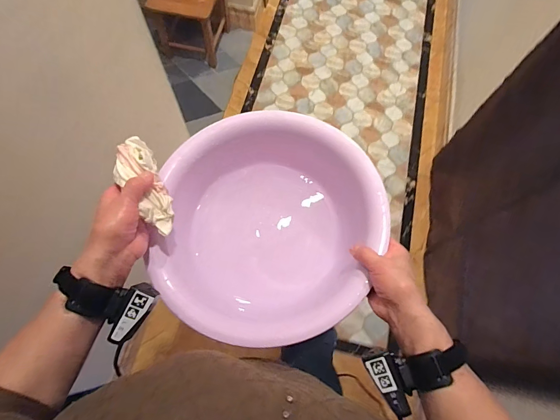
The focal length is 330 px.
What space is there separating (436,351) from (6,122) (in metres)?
0.71

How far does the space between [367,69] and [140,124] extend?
1.38 metres

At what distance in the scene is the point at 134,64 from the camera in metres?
0.84

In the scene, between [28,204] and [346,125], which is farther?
[346,125]

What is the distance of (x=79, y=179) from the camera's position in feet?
2.42

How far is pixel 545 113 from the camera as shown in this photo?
0.92 metres

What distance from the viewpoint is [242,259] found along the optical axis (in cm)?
56.9

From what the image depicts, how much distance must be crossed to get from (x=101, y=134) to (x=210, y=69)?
114.6 centimetres

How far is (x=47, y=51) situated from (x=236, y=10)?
1.47 meters

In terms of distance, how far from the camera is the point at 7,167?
56.5 centimetres

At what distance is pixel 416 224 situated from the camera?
1525mm

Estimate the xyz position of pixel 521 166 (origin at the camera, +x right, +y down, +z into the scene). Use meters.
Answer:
(0.703, -0.125, 0.973)

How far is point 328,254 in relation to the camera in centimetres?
56.1

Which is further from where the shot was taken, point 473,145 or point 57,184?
point 473,145

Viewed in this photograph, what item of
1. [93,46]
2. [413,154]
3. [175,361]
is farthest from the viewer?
[413,154]

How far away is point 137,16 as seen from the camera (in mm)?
800

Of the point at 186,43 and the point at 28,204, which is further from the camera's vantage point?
the point at 186,43

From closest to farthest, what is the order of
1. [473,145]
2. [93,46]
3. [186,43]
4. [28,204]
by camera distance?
[28,204]
[93,46]
[473,145]
[186,43]

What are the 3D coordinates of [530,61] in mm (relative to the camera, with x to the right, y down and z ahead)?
(768, -456, 1023)

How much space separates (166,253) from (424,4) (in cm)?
227.9

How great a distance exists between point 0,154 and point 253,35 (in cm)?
158.1

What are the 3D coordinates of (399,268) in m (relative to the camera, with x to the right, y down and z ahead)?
(0.144, 0.071, 0.402)

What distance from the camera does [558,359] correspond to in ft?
2.26
